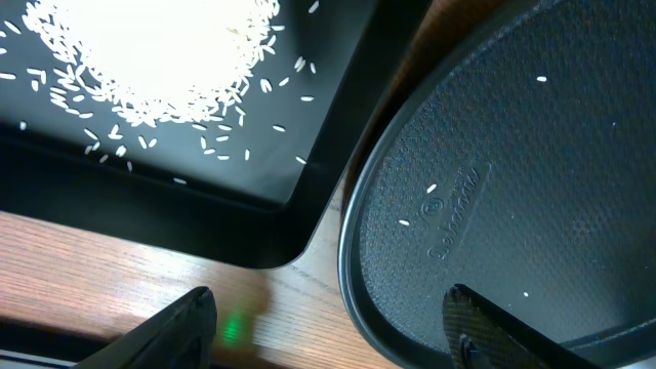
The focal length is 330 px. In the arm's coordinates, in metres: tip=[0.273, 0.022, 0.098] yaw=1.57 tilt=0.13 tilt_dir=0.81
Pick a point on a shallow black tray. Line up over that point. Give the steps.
Shallow black tray: at (238, 218)
Going straight down, the gripper lands at: (312, 147)
Error right in the image ≈ -0.045 m
Error up in the image ≈ -0.044 m
Image right, in the arm's axes = (cos(yaw), sin(yaw)) = (cos(1.57), sin(1.57)) = (0.001, 1.000)
Image up, in the arm's axes = (-sin(yaw), cos(yaw)) = (-1.000, 0.001)
Move = error right × image right + error up × image up = -0.045 × (0.001, 1.000) + (-0.044) × (-1.000, 0.001) = (0.044, -0.045) m
Goal = tip + move = (0.273, 0.022) + (0.044, -0.045) = (0.317, -0.023) m
Distance to move = √(0.044² + (-0.045)²) = 0.063 m
Lined up to begin with (within 0.02 m)? 0.063 ≥ 0.02, so no
